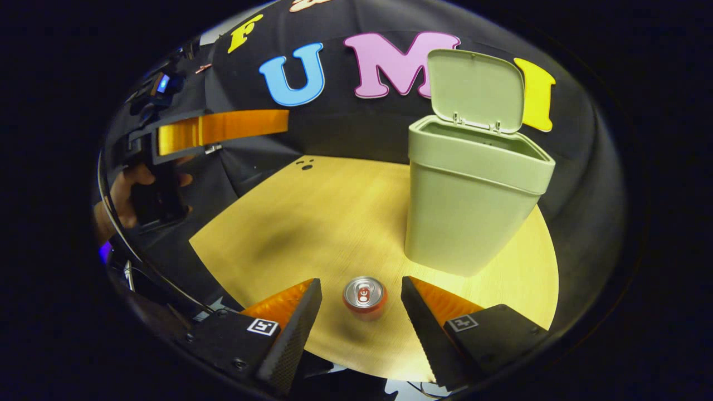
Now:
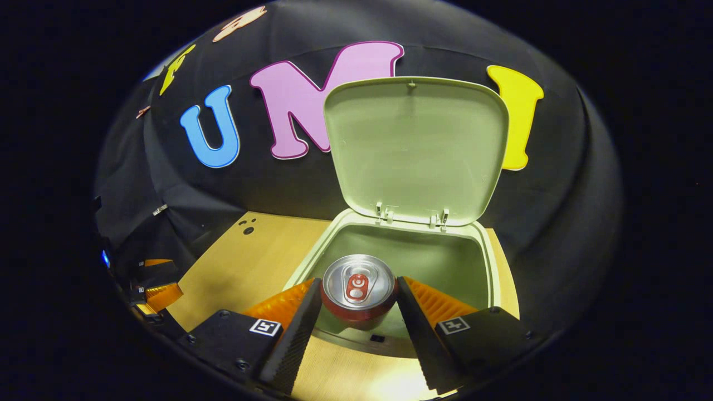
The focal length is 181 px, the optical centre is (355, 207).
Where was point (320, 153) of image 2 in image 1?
[397, 95]
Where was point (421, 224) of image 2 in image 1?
[483, 128]
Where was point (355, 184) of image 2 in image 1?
[441, 101]
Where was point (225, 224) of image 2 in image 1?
[279, 165]
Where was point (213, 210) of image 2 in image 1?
[269, 153]
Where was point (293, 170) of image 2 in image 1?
[369, 108]
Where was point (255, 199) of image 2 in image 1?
[316, 142]
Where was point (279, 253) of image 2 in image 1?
[340, 182]
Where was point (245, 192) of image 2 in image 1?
[312, 133]
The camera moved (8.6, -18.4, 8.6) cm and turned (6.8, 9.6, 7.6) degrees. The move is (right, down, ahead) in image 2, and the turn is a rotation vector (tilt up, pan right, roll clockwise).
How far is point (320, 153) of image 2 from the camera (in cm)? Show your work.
Same point in image 1: (397, 95)
Lens distortion: too large to triangulate
Depth by eye ≈ 40.7 cm
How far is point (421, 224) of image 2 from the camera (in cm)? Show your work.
Same point in image 1: (483, 128)
Lens distortion: too large to triangulate
Depth by eye ≈ 22.9 cm
